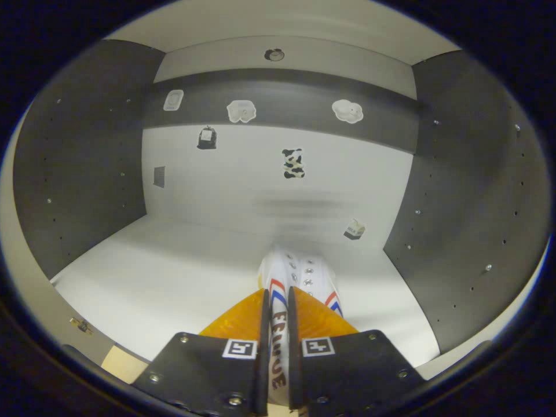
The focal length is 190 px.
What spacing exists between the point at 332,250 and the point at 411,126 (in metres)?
0.281

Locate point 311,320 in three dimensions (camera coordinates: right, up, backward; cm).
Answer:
(2.1, -7.6, -9.2)

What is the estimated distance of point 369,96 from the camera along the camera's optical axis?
0.702 feet

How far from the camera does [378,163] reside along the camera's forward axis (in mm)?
254

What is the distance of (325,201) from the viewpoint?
28.6 cm

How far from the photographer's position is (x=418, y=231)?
0.213 m

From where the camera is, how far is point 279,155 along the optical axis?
0.267 metres

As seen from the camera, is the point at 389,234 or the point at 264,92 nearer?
the point at 264,92

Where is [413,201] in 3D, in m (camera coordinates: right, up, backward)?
(0.213, 0.014, -0.236)

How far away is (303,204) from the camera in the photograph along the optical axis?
0.957 feet

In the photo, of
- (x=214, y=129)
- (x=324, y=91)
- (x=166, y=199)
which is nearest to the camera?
(x=324, y=91)

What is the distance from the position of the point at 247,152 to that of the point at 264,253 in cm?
17.6

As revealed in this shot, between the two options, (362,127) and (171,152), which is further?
(171,152)

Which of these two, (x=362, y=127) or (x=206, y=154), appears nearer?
(x=362, y=127)

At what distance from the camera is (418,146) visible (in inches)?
8.72

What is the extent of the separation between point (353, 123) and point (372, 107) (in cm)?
4.8

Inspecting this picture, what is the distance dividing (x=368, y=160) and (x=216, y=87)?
0.277 meters

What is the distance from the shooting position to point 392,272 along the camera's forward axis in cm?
24.0

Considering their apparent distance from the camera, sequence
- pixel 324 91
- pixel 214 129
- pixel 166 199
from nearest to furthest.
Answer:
pixel 324 91 < pixel 214 129 < pixel 166 199

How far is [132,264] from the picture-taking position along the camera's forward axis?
0.186 m

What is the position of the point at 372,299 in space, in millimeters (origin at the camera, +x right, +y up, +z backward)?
(120, -129, -186)

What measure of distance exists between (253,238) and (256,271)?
0.295 feet

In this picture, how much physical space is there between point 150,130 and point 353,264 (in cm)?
44.6
